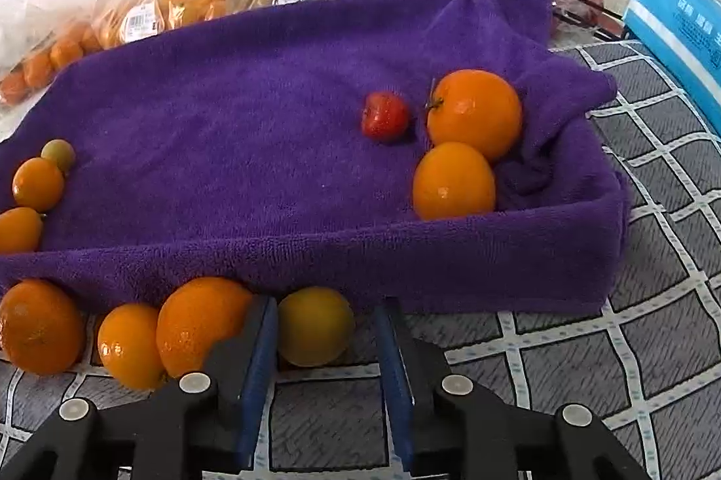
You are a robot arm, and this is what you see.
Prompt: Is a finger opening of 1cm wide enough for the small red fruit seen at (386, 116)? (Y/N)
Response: N

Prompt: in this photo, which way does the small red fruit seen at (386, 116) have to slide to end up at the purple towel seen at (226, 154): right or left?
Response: left

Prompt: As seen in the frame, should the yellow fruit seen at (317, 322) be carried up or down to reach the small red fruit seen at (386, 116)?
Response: up

